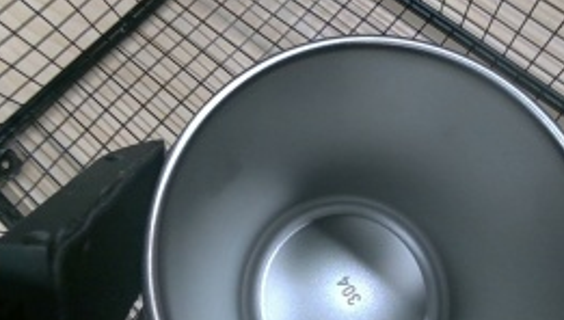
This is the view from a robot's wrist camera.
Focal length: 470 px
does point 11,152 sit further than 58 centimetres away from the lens No.
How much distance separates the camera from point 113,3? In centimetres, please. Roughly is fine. Approximately 25 centimetres.
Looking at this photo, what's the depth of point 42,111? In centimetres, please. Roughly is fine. Approximately 24 centimetres.
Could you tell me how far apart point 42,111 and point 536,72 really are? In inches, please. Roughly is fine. Approximately 10 inches.
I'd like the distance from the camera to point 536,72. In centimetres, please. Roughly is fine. Approximately 21 centimetres.
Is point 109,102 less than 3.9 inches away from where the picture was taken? No.
